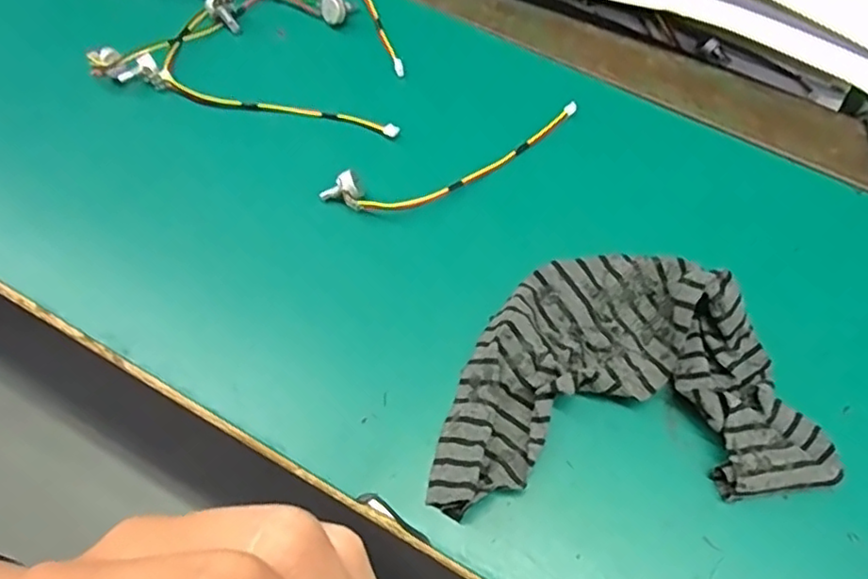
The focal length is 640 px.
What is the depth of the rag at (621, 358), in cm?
32.1
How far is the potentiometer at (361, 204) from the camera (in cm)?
37.6
